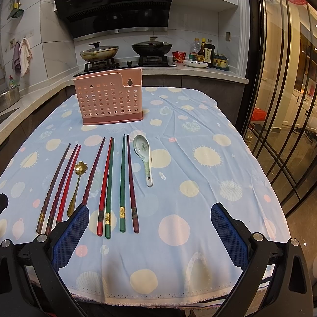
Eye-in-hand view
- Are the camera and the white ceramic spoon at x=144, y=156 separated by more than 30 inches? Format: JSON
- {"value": false}
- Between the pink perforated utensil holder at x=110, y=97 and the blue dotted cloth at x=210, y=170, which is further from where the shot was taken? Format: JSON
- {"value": "pink perforated utensil holder"}
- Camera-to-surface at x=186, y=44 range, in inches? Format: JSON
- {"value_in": 45.5}
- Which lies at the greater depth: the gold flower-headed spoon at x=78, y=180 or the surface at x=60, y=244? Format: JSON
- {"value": "gold flower-headed spoon at x=78, y=180"}
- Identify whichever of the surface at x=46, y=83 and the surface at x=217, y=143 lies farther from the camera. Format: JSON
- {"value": "surface at x=46, y=83"}
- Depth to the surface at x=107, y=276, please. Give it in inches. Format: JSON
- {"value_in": 5.5}
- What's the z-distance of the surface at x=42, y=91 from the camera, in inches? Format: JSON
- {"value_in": 26.4}
